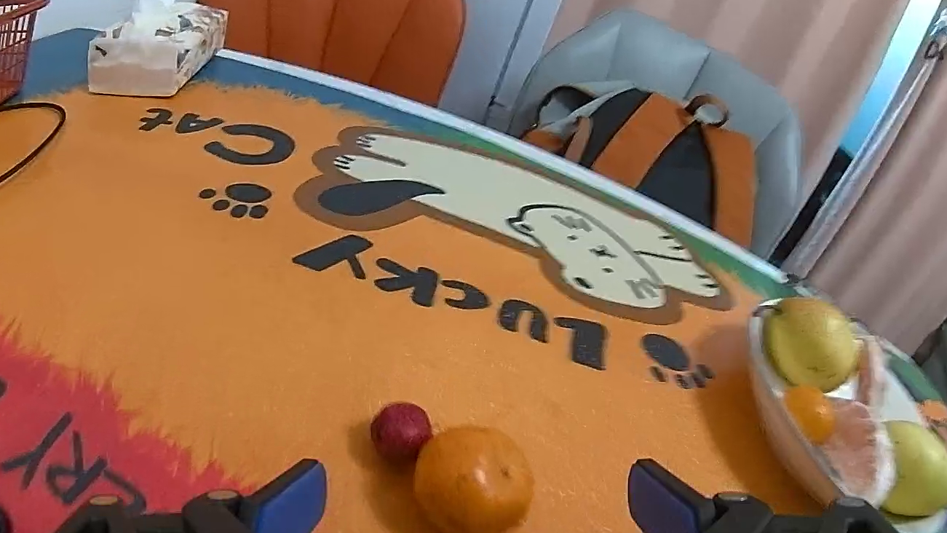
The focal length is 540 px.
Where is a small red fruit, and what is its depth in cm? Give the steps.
Pixel: (399, 429)
Edge pixels: (381, 457), (417, 405)
Size in pixels = sqrt((417 - 381)**2 + (457 - 405)**2) = 63 px
Physical size ~ 2.4 cm
Distance = focal length * physical size / size in pixels = 540 * 2.4 / 63 = 20.6 cm
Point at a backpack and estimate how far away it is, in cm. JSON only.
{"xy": [659, 159], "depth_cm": 69.8}
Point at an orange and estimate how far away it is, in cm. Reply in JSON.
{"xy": [474, 483], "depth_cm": 17.4}
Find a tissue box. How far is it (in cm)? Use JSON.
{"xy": [157, 51], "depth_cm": 33.1}
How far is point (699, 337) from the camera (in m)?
0.35
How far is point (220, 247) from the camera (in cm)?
26.2
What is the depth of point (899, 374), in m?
0.47
